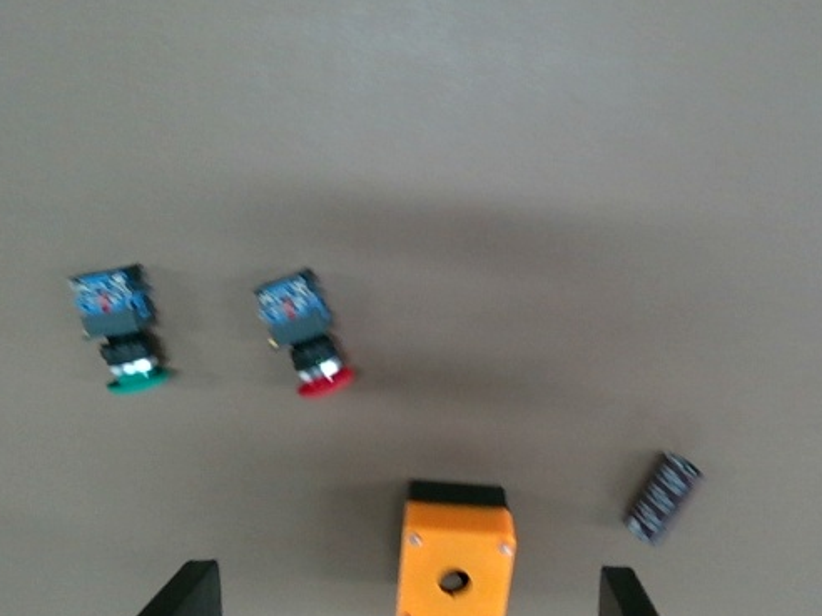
how far left-right is the small dark component at <657, 503> relative to the hand
(Unit: mm) Use a full sentence.
=> The horizontal offset in the image from the tool tip to the small dark component at <657, 503> is 155 mm to the right.
Given the gripper's current pointing direction, how far ahead of the fingertips is the small dark component at <657, 503> in mm? Use a full sentence.
=> The approach-axis offset between the TCP and the small dark component at <657, 503> is 285 mm.
